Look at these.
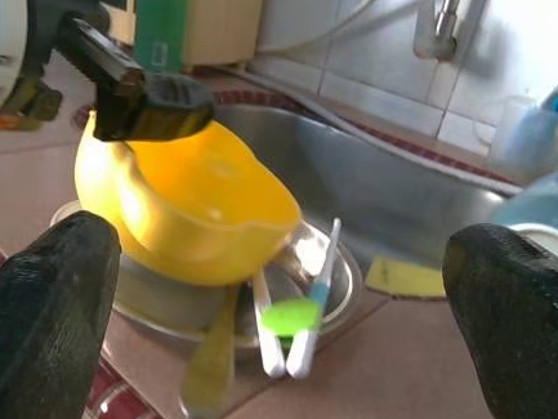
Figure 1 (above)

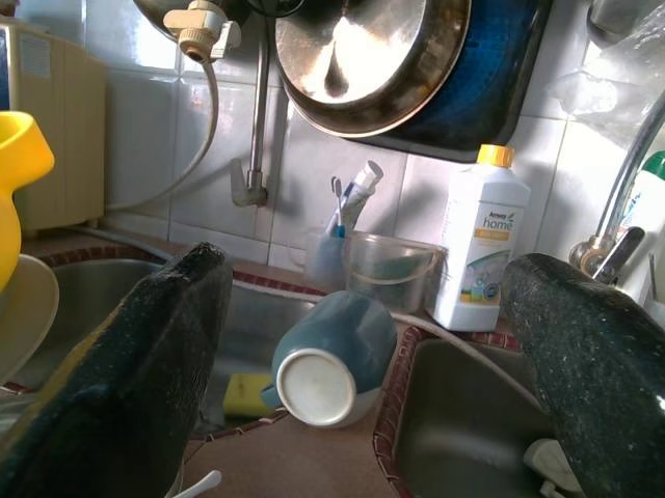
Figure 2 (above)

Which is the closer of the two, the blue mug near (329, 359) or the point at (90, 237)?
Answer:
The blue mug near (329, 359).
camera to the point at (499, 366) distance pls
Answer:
0.506 m.
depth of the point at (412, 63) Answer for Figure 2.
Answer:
0.478 m.
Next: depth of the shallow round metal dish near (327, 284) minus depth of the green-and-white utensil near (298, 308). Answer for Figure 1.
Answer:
0.032 m.
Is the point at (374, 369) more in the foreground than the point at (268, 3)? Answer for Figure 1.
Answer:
Yes.
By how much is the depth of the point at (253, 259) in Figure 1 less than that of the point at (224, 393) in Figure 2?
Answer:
0.357 m.
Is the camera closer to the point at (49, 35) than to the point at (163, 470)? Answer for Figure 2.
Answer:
No.
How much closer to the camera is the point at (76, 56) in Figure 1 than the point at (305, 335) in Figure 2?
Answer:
0.117 m.
